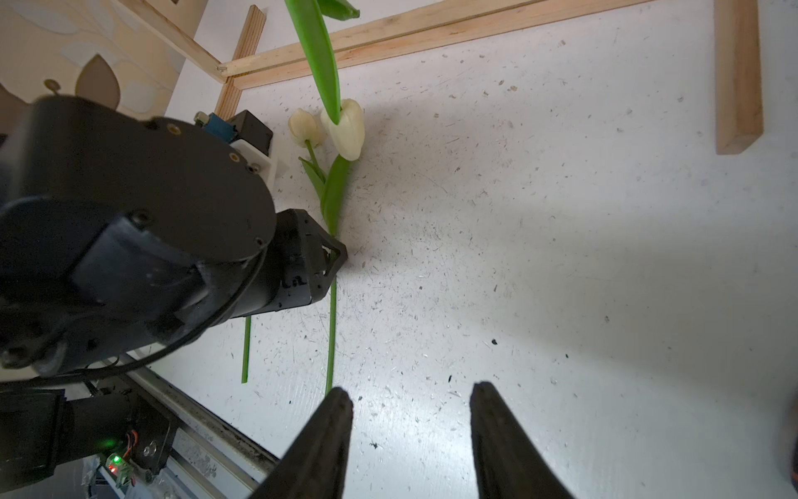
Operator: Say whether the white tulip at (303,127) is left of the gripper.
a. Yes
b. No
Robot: a
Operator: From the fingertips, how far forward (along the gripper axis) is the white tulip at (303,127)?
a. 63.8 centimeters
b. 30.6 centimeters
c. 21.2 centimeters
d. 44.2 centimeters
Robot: b
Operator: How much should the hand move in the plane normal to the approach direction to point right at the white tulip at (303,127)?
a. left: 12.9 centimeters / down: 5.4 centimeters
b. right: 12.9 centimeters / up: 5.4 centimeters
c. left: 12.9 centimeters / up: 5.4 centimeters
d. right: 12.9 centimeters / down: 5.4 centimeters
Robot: c
